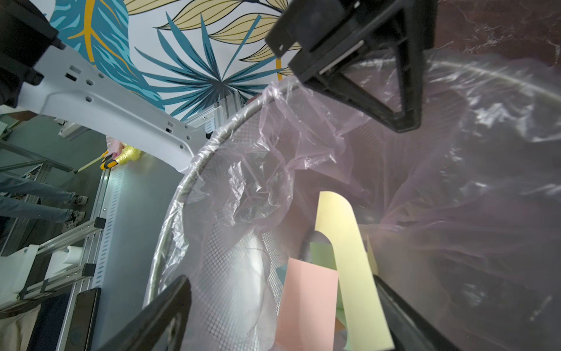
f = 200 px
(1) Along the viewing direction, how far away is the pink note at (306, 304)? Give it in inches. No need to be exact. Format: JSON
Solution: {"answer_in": 7}
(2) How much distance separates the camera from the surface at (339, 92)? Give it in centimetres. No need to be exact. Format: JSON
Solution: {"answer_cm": 13}
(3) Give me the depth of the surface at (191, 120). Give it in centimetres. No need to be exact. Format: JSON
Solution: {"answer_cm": 66}
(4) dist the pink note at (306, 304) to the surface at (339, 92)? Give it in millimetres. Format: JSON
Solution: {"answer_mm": 175}
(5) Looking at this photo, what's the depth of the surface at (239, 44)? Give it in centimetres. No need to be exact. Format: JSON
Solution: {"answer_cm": 52}
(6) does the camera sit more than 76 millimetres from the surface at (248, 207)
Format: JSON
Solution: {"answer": true}
